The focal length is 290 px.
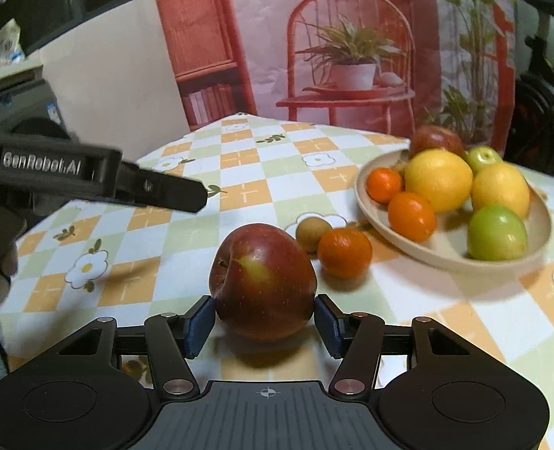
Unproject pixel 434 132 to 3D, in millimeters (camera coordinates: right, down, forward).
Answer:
(160, -94, 253)

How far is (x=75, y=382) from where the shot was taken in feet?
0.16

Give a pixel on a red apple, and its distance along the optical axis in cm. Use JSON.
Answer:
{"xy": [264, 280], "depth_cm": 12.1}

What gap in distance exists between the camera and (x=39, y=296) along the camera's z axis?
224 mm

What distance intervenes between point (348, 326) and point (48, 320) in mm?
261

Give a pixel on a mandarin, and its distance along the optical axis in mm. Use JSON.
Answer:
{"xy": [344, 251], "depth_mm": 186}

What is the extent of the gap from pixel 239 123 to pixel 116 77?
82.2 cm

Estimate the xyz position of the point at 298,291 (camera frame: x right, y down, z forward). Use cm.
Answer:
(1.0, 3.0, 12.7)

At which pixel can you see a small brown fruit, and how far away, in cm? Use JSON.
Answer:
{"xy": [312, 230], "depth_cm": 21.6}

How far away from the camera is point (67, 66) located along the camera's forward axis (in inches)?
34.66

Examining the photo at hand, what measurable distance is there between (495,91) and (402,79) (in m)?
0.43

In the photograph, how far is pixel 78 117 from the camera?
1.02m

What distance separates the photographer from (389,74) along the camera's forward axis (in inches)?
30.95

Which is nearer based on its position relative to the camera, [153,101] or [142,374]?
[142,374]

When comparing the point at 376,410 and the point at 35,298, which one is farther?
the point at 35,298

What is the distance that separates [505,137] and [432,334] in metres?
1.30

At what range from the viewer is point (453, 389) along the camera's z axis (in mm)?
49

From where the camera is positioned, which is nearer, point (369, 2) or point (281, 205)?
point (281, 205)

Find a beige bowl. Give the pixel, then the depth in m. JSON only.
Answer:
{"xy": [425, 255], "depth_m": 0.181}

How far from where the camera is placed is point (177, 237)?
0.27m

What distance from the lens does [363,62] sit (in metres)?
0.76
